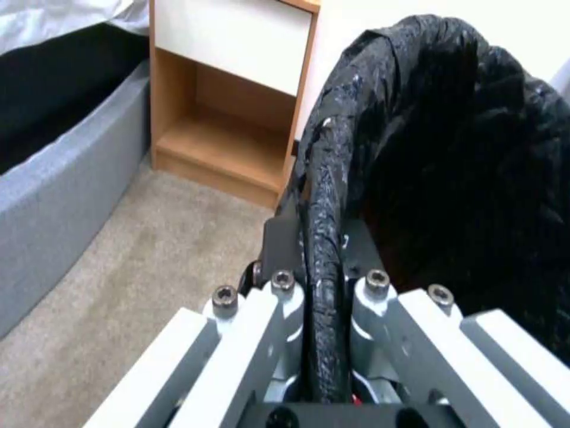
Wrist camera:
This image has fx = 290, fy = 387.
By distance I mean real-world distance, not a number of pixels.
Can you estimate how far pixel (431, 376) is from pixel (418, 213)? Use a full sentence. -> The straight-line distance between pixel (418, 213) and pixel (431, 376) is 16.6cm.
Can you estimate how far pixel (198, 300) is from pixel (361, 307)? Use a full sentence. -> The straight-line distance between pixel (361, 307) and pixel (198, 300) is 58.9cm.
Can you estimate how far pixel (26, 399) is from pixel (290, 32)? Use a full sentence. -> The straight-line distance between pixel (290, 32) and pixel (26, 399) is 70.5cm.
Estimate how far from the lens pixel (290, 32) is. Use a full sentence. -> The photo places pixel (290, 32) at a depth of 67.3cm.
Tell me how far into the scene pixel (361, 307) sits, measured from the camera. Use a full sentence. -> Looking through the camera, pixel (361, 307) is about 8.1cm away.
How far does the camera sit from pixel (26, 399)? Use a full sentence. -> Pixel (26, 399) sits 43.6cm from the camera.
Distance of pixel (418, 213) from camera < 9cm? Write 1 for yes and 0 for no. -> 0
